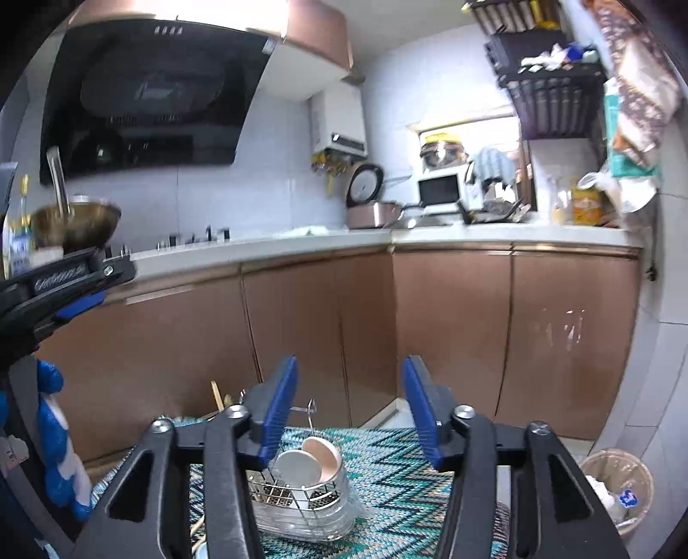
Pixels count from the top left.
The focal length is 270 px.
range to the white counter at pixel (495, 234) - 71.8 centimeters
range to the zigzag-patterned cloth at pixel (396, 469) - 31.2 centimeters
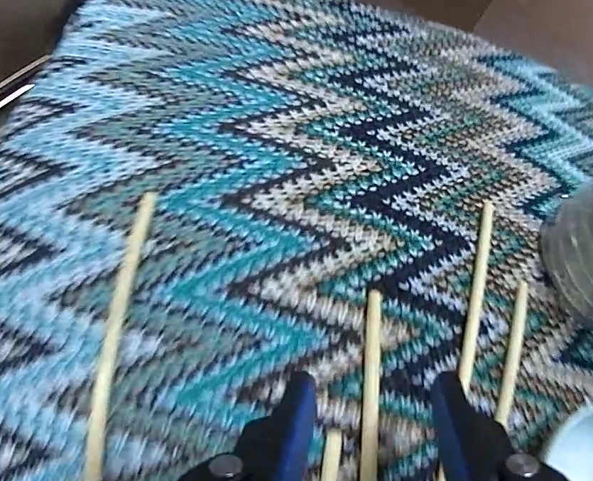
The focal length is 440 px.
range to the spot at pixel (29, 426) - 12.3 centimeters
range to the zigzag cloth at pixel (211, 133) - 19.2 centimeters
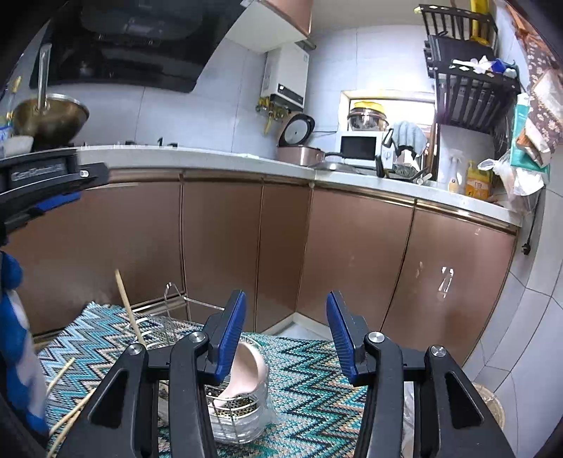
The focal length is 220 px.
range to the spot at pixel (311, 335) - 103.5 centimeters
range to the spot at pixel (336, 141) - 138.7 centimeters
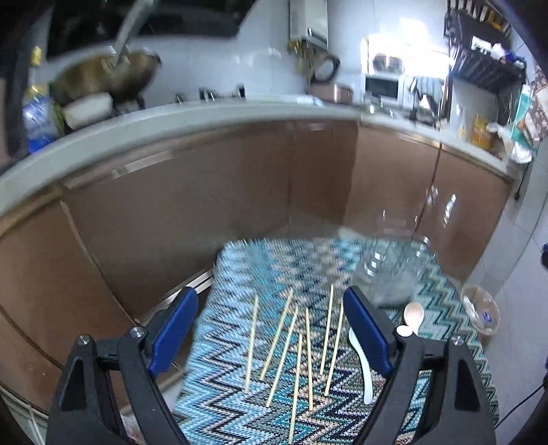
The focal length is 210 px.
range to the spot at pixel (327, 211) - 99.4 centimeters
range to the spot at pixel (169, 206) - 36.0 centimeters
